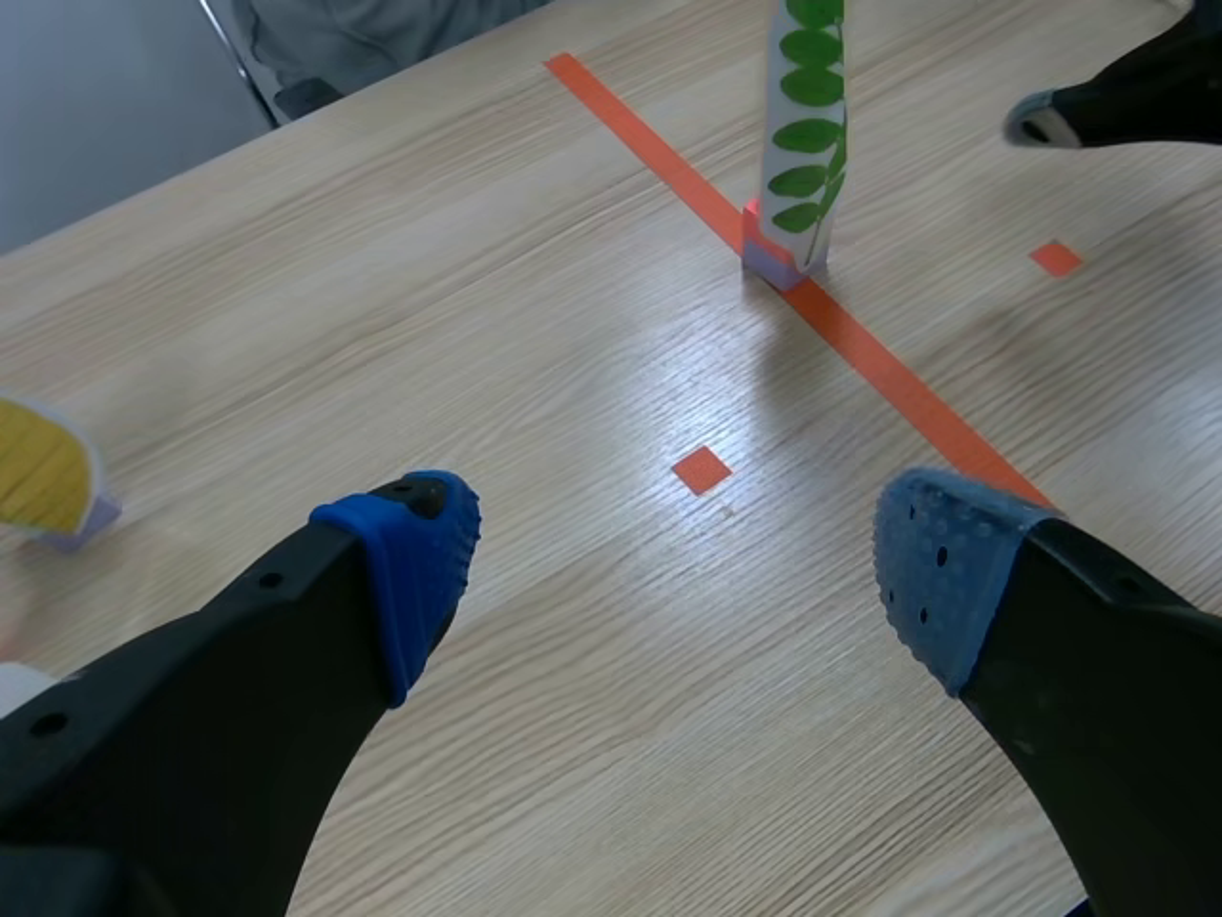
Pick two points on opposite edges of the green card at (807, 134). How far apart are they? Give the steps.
Actual span ≈ 3.4 cm
Endpoints: (768, 132), (846, 137)
Span in pixels = √((846 − 768)² + (137 − 132)²) = 78 px
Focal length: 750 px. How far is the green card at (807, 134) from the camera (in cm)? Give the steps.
Distance = focal length × actual span / span in pixels = 750 × 3.4 / 78 = 32.7 cm
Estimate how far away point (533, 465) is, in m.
0.356
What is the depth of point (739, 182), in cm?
43.3
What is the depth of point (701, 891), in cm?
26.2
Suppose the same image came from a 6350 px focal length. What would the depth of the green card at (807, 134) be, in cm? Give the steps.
Distance = focal length × actual span / span in pixels = 6350 × 3.4 / 78 = 276.8 cm
